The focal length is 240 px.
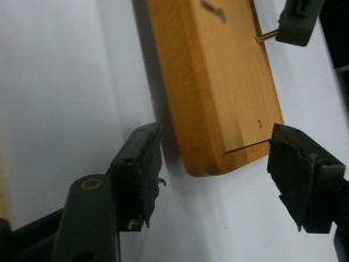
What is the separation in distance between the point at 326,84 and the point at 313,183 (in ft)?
1.253

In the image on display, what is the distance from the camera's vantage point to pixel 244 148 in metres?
0.105

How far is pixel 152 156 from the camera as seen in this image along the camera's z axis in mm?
80

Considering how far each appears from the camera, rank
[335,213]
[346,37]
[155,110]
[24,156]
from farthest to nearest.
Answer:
[346,37] → [155,110] → [24,156] → [335,213]

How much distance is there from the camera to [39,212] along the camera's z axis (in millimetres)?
90

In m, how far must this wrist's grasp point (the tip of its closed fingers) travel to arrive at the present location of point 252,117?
0.036

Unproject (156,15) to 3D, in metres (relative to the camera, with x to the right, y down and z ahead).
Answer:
(-0.008, -0.049, 0.102)

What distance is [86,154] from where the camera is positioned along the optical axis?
0.343 ft

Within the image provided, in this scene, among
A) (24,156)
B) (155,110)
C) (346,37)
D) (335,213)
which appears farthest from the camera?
(346,37)

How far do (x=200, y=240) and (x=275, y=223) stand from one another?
0.294 ft

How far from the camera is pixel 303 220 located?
69 millimetres

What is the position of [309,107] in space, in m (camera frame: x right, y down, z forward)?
(0.176, -0.031, 0.296)

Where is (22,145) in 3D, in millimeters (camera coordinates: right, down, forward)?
(-55, 5, 90)

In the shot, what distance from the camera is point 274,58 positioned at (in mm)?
250

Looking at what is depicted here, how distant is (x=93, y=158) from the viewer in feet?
0.348

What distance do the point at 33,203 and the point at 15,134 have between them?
2.6 centimetres

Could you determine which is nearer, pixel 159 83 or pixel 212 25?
pixel 212 25

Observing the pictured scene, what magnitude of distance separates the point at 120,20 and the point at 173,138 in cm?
7.0

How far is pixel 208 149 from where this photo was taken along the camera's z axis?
9.0 cm

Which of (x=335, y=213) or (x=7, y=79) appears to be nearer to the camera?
(x=335, y=213)

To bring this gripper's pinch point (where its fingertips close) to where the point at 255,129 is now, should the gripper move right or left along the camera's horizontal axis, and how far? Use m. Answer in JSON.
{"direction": "right", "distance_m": 0.029}

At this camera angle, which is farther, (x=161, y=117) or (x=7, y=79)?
(x=161, y=117)

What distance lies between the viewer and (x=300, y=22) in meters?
0.153

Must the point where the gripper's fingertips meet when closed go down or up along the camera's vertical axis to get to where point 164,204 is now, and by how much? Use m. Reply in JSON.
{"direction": "down", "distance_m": 0.032}

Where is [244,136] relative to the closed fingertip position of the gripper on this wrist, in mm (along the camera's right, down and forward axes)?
(17, -4, 1)

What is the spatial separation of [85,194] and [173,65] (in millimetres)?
62

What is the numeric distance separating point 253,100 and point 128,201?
10.2 centimetres
